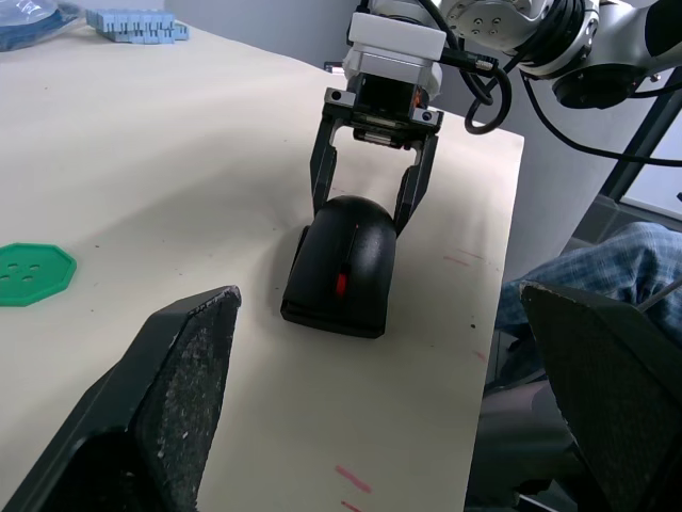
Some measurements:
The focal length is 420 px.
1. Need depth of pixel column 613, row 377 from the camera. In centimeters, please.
6.9 centimeters or so.
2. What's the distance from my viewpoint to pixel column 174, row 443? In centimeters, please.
The camera is 6.4 centimeters from pixel column 174, row 443.
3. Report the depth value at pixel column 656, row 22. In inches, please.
It's roughly 12.1 inches from the lens.
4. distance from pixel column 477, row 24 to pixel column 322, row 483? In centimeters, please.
Close to 30.2 centimeters.
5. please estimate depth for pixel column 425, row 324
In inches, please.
Close to 10.1 inches.
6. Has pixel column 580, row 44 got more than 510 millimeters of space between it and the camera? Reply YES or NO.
NO
